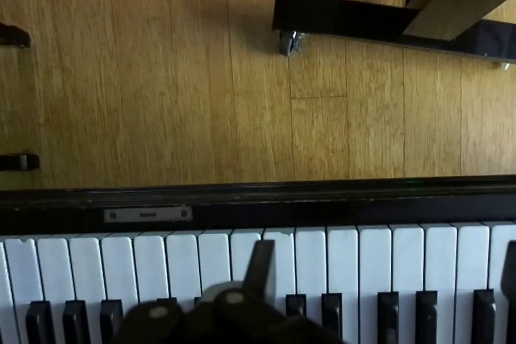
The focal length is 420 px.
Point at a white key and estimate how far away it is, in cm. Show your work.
Location: (341, 234)
Edge pixels: (327, 288), (357, 288)
Size in pixels = 357 - 327 = 30 px
Real size ~ 2.2 cm
Depth = focal length * real size / size in pixels = 420 * 2.2 / 30 = 30.8 cm
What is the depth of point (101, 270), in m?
0.314
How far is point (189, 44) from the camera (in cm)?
98.7
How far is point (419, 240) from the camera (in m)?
0.306
